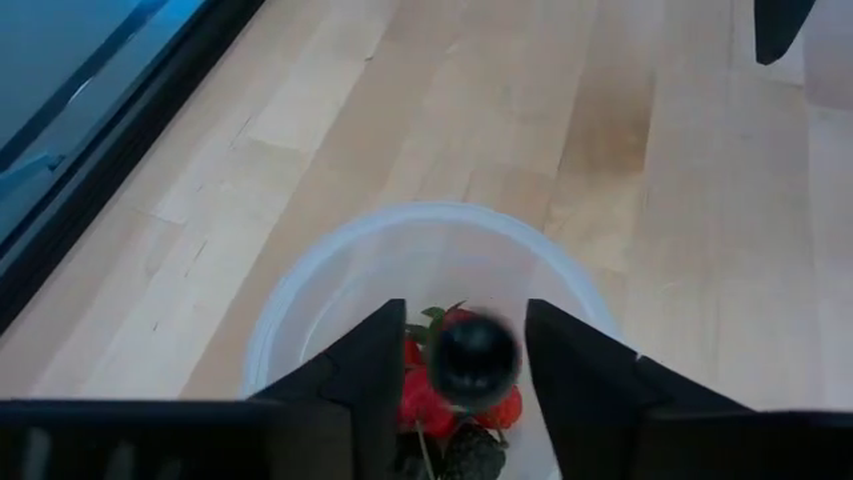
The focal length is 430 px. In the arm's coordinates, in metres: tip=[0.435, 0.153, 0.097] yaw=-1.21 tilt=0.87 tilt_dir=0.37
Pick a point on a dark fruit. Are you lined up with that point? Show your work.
Dark fruit: at (475, 458)
Spot straight below the gripper: (456, 396)
Offset right in the picture ≈ 0.006 m
Offset up in the picture ≈ -0.027 m
Picture right, in the arm's axes = (cos(yaw), sin(yaw)) = (cos(-1.21), sin(-1.21)) = (0.353, -0.936)
Picture up, in the arm's axes = (-sin(yaw), cos(yaw)) = (0.936, 0.353)
Move = offset right · picture right + offset up · picture up = 0.006 · (0.353, -0.936) + (-0.027) · (0.936, 0.353) = (-0.023, -0.015) m
New position = tip + move = (0.435, 0.153) + (-0.023, -0.015) = (0.412, 0.138) m
Length of the move = √((-0.023)² + (-0.015)²) = 0.027 m
Lined up (within 0.02 m)? 0.027 ≥ 0.02, so no
